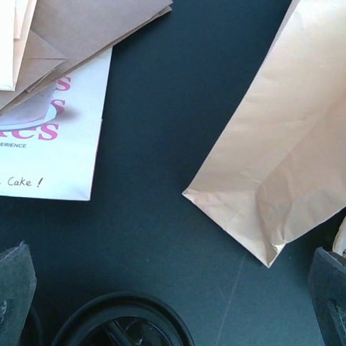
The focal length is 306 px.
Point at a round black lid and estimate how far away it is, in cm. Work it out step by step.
Pixel: (120, 325)
Edges: (67, 319), (182, 319)
Size in the image = 182 - 67 = 115 px
True size ≈ 6.8 cm
Depth = focal length * true size / size in the image = 306 * 6.8 / 115 = 18.1 cm
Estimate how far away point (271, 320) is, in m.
0.272
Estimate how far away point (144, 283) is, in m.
0.270
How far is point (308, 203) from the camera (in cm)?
20.8
